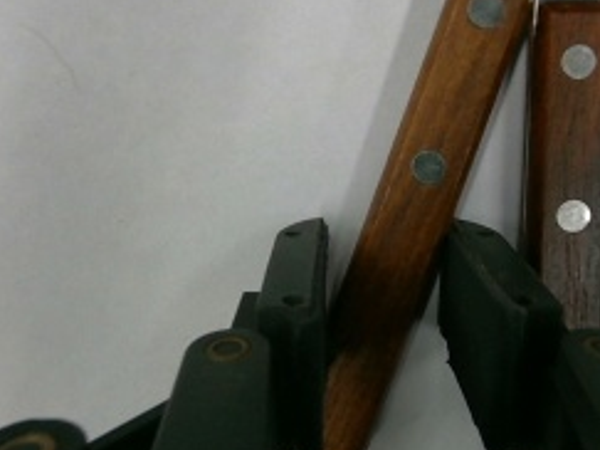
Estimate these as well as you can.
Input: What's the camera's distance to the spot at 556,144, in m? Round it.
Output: 0.09 metres
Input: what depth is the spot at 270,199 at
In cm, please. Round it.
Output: 11 centimetres
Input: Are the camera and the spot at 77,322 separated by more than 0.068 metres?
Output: yes
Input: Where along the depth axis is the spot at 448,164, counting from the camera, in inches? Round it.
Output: 4 inches
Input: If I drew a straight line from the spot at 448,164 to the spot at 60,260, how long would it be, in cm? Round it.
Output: 8 centimetres
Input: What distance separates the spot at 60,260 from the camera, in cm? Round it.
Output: 12 centimetres
